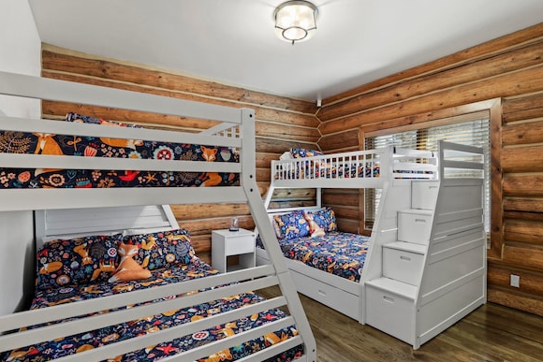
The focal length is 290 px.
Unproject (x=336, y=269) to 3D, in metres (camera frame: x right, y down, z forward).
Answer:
(0.60, 0.83, 2.71)

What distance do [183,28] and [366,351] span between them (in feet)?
9.73

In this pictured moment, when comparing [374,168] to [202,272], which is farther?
[374,168]

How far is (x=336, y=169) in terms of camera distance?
125 inches

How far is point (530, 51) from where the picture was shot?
8.72 ft

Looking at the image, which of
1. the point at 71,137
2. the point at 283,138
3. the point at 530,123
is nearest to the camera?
the point at 71,137

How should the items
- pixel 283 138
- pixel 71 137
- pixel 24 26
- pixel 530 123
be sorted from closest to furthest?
1. pixel 71 137
2. pixel 24 26
3. pixel 530 123
4. pixel 283 138

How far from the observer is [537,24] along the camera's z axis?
2.60m

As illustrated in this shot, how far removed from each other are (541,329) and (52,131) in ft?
11.5

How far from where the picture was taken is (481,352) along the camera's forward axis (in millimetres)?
2042

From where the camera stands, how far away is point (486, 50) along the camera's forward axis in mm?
2900

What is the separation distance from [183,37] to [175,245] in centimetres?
192

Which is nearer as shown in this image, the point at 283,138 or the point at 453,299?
the point at 453,299

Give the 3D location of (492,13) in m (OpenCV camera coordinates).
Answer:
(1.79, -1.35, 2.41)

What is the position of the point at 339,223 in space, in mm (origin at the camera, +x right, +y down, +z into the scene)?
(1013, 633, 4371)

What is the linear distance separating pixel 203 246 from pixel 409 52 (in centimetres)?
317

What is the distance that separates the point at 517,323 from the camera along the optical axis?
246 cm

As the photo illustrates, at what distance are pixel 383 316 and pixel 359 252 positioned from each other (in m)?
0.77

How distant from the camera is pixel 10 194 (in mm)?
903

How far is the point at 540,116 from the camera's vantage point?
260cm

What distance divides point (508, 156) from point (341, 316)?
2150mm

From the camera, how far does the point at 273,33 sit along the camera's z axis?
264 cm

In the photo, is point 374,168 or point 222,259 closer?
point 374,168
